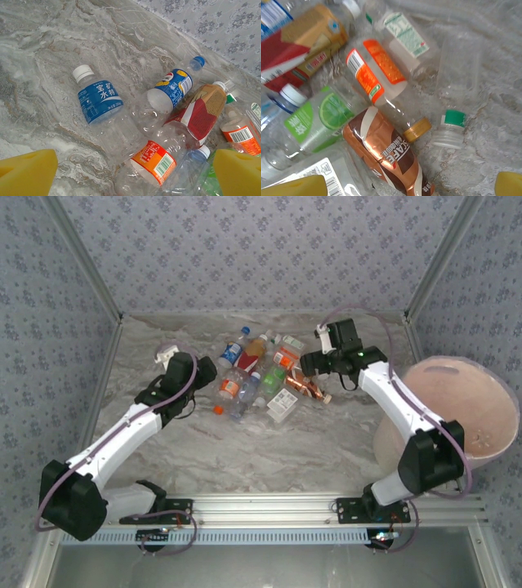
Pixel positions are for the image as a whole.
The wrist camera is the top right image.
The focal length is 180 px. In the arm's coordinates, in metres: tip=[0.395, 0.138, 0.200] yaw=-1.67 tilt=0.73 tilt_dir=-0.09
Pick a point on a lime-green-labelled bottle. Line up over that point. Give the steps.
Lime-green-labelled bottle: pixel (317, 119)
Spot straight below the gripper: (411, 173)
Error right in the picture ≈ -0.117 m
Error up in the picture ≈ 0.066 m
Picture right, in the arm's axes = (cos(yaw), sin(yaw)) = (cos(-1.67), sin(-1.67)) = (-0.099, -0.995)
Picture up, in the arm's axes = (-sin(yaw), cos(yaw)) = (0.995, -0.099)
Move = error right × picture right + error up × picture up = -0.117 × (-0.099, -0.995) + 0.066 × (0.995, -0.099) = (0.077, 0.110) m
Target = tip + move = (0.395, 0.138) + (0.077, 0.110) = (0.472, 0.248) m
Length of the move = √(0.077² + 0.110²) = 0.134 m
Lined up before the move (within 0.02 m)? 0.134 ≥ 0.02, so no
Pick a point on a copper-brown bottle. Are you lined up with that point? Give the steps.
Copper-brown bottle: pixel (389, 157)
Spot straight below the gripper: (411, 173)
Error right in the picture ≈ -0.026 m
Error up in the picture ≈ 0.019 m
Picture right, in the arm's axes = (cos(yaw), sin(yaw)) = (cos(-1.67), sin(-1.67)) = (-0.099, -0.995)
Picture up, in the arm's axes = (-sin(yaw), cos(yaw)) = (0.995, -0.099)
Move = error right × picture right + error up × picture up = -0.026 × (-0.099, -0.995) + 0.019 × (0.995, -0.099) = (0.021, 0.024) m
Target = tip + move = (0.395, 0.138) + (0.021, 0.024) = (0.416, 0.162) m
Length of the move = √(0.021² + 0.024²) = 0.032 m
Lined up (within 0.02 m)? 0.032 ≥ 0.02, so no
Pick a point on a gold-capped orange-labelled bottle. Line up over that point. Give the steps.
Gold-capped orange-labelled bottle: pixel (375, 75)
Spot straight below the gripper: (411, 173)
Error right in the picture ≈ -0.044 m
Error up in the picture ≈ 0.122 m
Picture right, in the arm's axes = (cos(yaw), sin(yaw)) = (cos(-1.67), sin(-1.67)) = (-0.099, -0.995)
Picture up, in the arm's axes = (-sin(yaw), cos(yaw)) = (0.995, -0.099)
Move = error right × picture right + error up × picture up = -0.044 × (-0.099, -0.995) + 0.122 × (0.995, -0.099) = (0.126, 0.032) m
Target = tip + move = (0.395, 0.138) + (0.126, 0.032) = (0.521, 0.170) m
Length of the move = √(0.126² + 0.032²) = 0.130 m
Lined up before the move (within 0.02 m)? 0.130 ≥ 0.02, so no
